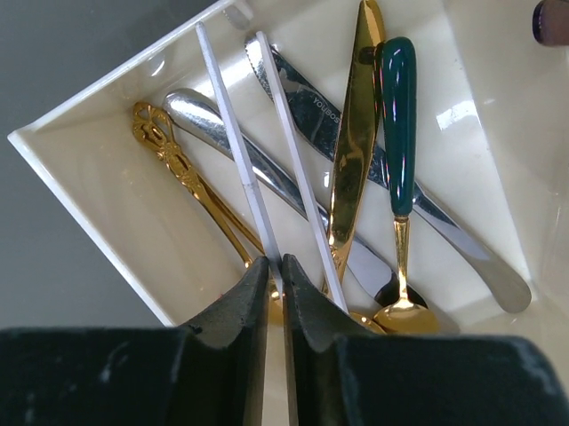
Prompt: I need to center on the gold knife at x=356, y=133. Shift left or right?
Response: right

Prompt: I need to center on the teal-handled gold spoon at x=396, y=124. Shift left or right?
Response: right

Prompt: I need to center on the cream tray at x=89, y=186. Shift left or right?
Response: left

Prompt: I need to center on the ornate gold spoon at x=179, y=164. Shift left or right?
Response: left

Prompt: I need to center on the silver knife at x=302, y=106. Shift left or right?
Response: right

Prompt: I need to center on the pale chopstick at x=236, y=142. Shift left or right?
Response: left

